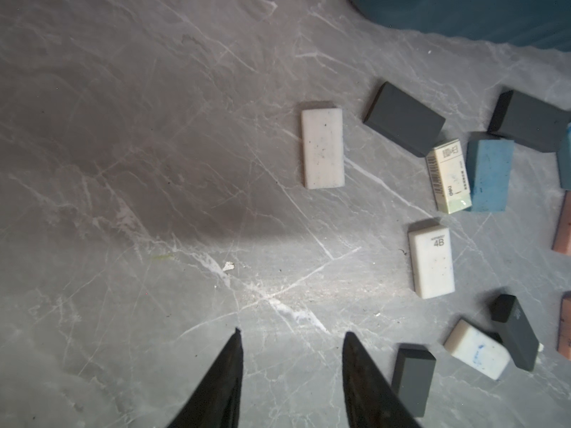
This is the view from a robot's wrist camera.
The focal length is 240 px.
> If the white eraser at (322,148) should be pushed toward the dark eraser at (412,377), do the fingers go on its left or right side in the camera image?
left
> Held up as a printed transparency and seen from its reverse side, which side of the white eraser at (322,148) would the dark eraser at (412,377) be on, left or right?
left
